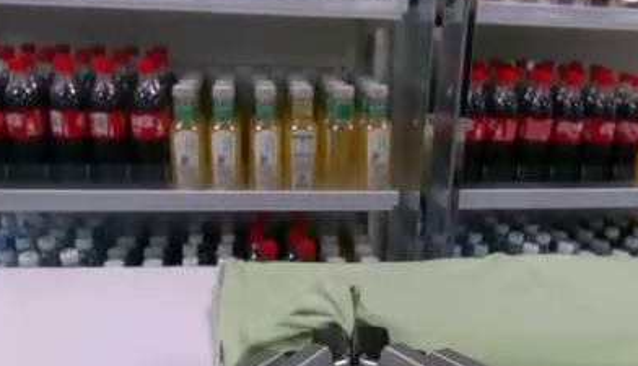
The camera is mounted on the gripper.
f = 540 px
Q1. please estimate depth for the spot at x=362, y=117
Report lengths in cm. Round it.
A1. 105 centimeters

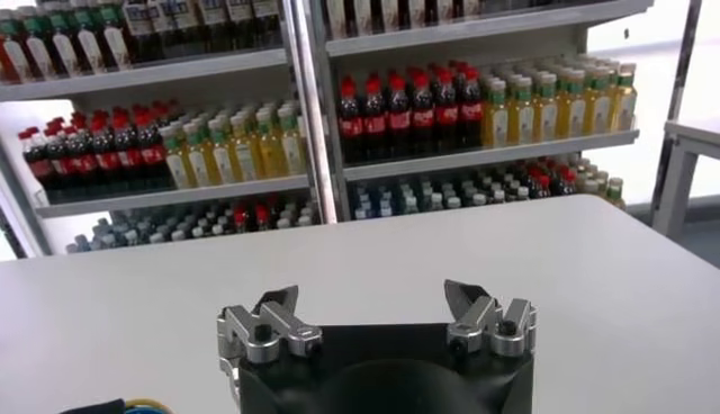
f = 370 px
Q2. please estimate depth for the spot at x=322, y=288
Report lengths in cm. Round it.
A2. 46 centimeters

